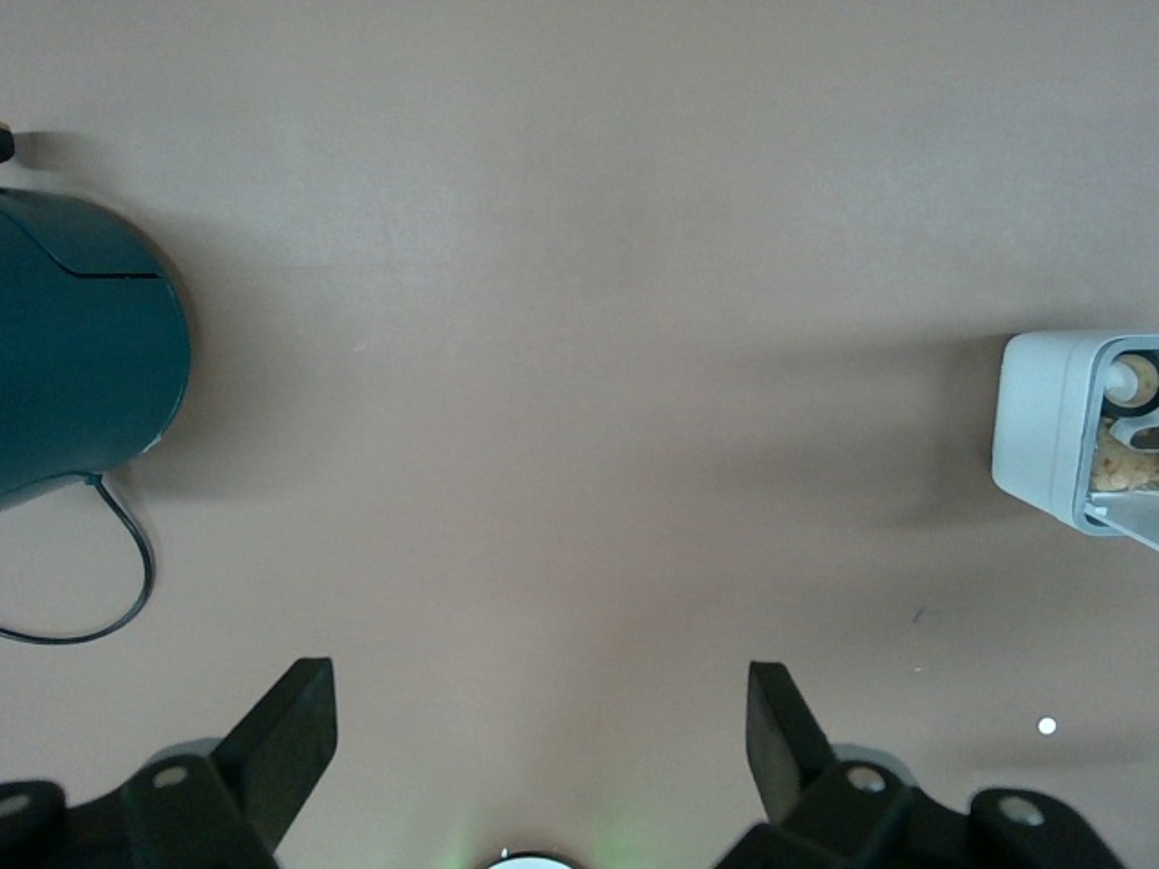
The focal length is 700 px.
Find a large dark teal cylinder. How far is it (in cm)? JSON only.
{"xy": [95, 335], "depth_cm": 46.4}
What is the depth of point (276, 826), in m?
0.130
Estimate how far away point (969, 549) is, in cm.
65.0
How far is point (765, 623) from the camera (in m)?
0.662
